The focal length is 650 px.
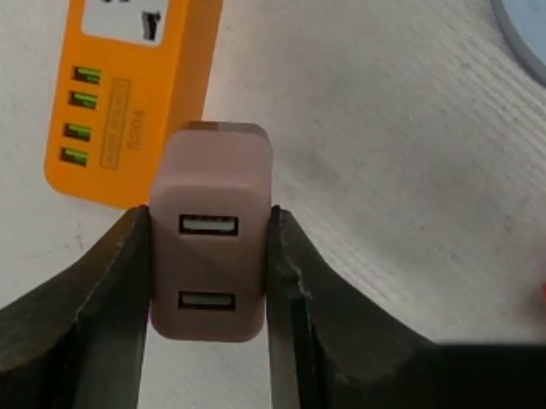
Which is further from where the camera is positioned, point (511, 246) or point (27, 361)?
point (511, 246)

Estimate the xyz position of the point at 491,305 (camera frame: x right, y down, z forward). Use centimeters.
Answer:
(7.6, 3.5, 23.5)

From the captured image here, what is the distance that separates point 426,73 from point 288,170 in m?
0.06

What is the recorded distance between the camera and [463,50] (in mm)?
227

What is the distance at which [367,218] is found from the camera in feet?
0.80

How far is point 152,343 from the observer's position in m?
0.28

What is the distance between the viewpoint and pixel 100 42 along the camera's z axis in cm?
22.8

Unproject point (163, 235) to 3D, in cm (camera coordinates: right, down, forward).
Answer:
(-2.3, 0.6, 13.7)

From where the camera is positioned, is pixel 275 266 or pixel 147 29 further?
pixel 147 29

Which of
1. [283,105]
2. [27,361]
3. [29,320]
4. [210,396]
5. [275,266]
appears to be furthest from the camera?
[210,396]

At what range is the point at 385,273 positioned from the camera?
244 millimetres

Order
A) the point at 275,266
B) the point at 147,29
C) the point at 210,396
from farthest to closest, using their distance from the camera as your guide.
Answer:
the point at 210,396 → the point at 147,29 → the point at 275,266

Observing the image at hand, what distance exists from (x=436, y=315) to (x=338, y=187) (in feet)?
0.19

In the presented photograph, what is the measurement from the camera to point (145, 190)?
23.2cm

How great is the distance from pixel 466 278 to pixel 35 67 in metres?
0.20

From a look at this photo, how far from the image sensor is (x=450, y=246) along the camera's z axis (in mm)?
236

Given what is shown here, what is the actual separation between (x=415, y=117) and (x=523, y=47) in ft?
0.15

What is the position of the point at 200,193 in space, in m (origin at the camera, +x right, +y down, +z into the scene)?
(-0.015, -0.002, 0.134)

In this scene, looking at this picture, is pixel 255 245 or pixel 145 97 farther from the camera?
pixel 145 97

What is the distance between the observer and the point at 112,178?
0.771ft

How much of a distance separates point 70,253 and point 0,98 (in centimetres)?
7.7

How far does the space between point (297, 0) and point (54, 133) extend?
4.10 inches

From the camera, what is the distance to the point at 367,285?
24.7cm
